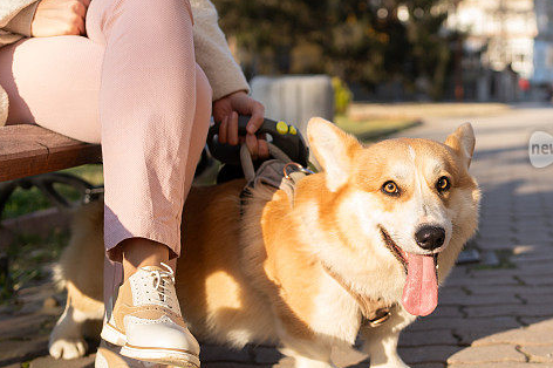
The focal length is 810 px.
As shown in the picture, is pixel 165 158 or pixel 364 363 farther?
pixel 364 363

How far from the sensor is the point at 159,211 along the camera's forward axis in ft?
6.63

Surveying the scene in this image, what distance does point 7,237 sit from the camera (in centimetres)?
466

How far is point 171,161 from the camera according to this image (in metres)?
2.06

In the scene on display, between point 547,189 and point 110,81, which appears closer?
point 110,81

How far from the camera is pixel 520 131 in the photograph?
15.2 m

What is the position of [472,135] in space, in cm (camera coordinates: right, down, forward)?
(64, -16, 261)

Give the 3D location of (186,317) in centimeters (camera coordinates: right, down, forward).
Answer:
(-29, 44, 271)

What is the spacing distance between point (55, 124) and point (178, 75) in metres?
0.48

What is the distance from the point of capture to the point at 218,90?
276cm

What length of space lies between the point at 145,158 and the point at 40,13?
2.18 feet

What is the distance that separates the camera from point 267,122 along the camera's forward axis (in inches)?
112

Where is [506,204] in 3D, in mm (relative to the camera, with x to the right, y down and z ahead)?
(1853, 166, 6446)

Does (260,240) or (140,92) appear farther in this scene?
(260,240)

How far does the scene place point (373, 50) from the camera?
2295 cm

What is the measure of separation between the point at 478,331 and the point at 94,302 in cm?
142

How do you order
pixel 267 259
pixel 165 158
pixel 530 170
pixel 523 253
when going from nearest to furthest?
pixel 165 158
pixel 267 259
pixel 523 253
pixel 530 170

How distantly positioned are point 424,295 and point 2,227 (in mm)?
3073

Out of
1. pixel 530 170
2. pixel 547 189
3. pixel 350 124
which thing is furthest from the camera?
pixel 350 124

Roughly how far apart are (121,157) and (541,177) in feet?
23.3

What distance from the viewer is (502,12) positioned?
47389 millimetres

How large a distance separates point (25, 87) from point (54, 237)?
2.68 m

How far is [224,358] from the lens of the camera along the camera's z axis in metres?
2.93
